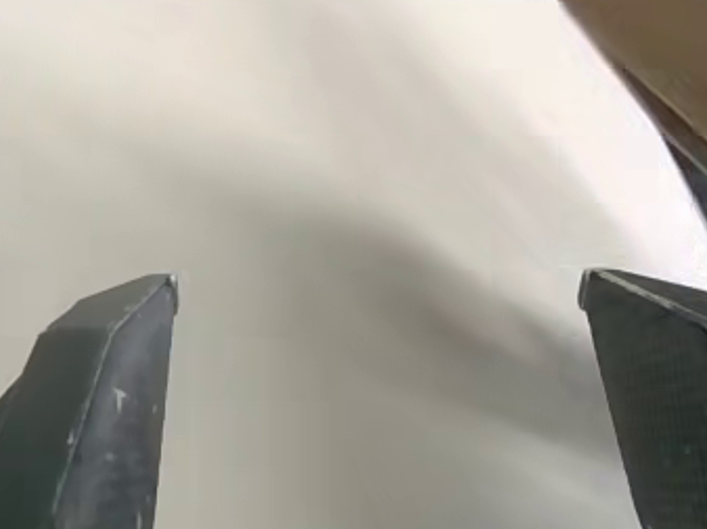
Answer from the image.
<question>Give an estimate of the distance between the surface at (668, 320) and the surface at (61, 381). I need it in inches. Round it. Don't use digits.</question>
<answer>two inches</answer>
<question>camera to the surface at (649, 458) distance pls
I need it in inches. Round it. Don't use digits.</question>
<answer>four inches</answer>
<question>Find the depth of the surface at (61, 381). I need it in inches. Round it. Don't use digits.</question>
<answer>three inches</answer>
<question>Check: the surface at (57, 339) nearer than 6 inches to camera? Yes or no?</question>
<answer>yes</answer>
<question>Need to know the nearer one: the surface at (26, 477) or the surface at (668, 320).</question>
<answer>the surface at (26, 477)</answer>
